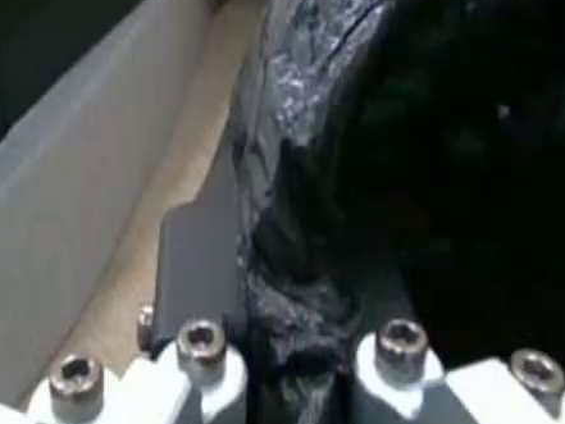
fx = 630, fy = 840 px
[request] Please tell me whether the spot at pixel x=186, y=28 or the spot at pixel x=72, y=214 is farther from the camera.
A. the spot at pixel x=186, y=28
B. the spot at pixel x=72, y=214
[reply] A.
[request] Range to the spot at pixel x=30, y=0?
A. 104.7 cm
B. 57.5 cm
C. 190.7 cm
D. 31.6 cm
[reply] B.
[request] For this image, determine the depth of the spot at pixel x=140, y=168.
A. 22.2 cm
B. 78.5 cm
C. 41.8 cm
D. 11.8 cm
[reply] B.
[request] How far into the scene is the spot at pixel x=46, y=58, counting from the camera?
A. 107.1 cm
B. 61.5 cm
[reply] B.
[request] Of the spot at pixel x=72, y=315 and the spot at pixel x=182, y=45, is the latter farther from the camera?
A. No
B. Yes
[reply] B.
